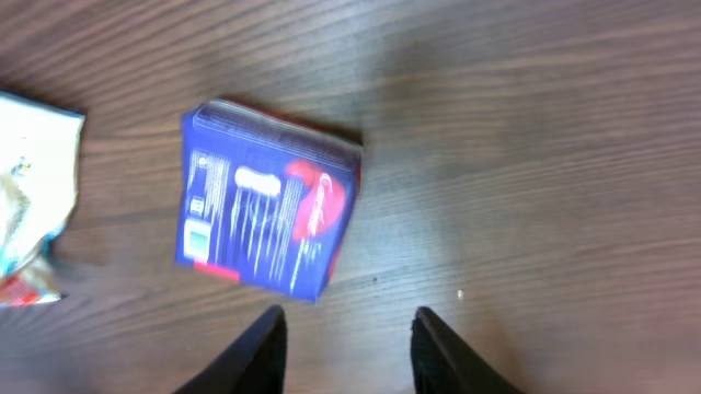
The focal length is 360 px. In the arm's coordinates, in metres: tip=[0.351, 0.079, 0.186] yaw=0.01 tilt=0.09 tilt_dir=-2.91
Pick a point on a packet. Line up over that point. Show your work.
Packet: at (271, 173)
Going straight down, the gripper lands at: (371, 131)
Gap right in the image ~ -0.060 m
Gap up in the image ~ -0.011 m
Image right, in the arm's axes = (cos(yaw), sin(yaw)) = (cos(0.01), sin(0.01)) = (1.000, 0.010)
Image up, in the arm's axes = (-sin(yaw), cos(yaw)) = (-0.010, 1.000)
Move = gap right * image right + gap up * image up = -0.060 * (1.000, 0.010) + (-0.011) * (-0.010, 1.000) = (-0.060, -0.012) m
Target = tip + move = (0.351, 0.079) + (-0.060, -0.012) = (0.291, 0.067) m
Length of the move = sqrt((-0.060)**2 + (-0.012)**2) = 0.061 m
Lined up before the move (within 0.02 m)? 0.061 >= 0.02, so no
